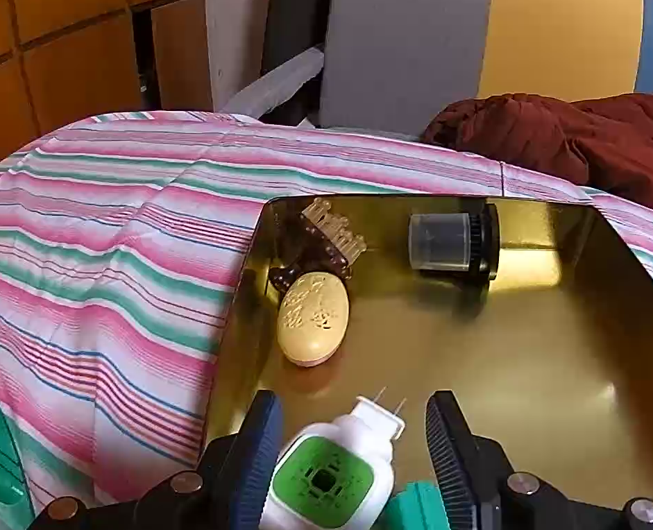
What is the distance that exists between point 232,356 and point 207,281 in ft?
0.395

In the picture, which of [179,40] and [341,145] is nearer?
[341,145]

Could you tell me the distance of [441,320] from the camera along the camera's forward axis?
0.929 feet

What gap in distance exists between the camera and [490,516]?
2.50 inches

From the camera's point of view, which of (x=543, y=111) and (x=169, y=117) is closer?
(x=543, y=111)

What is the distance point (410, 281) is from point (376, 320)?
48 mm

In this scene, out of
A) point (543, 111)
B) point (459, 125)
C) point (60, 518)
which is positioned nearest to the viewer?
point (60, 518)

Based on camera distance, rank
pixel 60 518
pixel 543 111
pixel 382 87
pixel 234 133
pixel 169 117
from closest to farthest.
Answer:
pixel 60 518 → pixel 543 111 → pixel 234 133 → pixel 169 117 → pixel 382 87

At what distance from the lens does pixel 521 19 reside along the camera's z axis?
0.768 meters

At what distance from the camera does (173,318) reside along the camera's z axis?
29.2 cm

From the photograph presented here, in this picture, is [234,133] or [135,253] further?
[234,133]

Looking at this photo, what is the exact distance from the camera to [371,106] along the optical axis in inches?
38.48

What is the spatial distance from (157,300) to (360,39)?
85.1cm

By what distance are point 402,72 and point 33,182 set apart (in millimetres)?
796

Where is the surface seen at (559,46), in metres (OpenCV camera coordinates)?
(0.514, -0.503, 0.766)

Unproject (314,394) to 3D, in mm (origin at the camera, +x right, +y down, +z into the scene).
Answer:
(-8, 75, 240)

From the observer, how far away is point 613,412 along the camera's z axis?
215 mm

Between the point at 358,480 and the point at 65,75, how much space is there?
984 millimetres

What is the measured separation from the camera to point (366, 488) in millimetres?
151

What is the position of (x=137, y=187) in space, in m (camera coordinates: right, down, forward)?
(-0.210, -0.087, 0.435)

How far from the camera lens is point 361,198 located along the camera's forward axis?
12.45 inches

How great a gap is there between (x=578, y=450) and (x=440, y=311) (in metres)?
0.135

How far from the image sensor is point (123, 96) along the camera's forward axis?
968 millimetres
